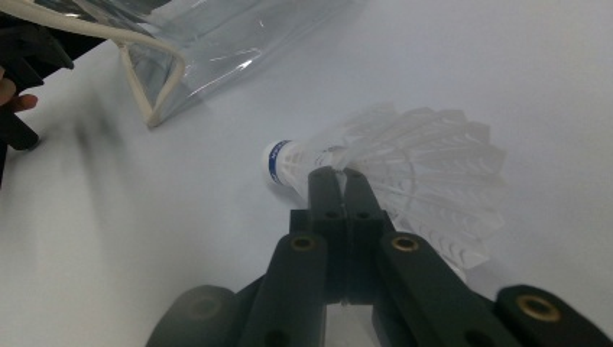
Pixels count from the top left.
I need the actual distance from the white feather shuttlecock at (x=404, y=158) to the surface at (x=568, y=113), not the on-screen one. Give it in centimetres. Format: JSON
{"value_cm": 9.0}
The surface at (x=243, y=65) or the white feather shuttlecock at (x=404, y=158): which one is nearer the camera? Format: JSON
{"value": "white feather shuttlecock at (x=404, y=158)"}
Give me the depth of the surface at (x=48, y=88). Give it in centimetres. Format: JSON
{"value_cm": 40.9}
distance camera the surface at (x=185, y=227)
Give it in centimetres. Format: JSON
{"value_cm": 19.3}
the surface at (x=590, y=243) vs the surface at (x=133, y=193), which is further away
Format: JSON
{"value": "surface at (x=133, y=193)"}
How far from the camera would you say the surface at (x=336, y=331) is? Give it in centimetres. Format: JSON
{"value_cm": 13.0}
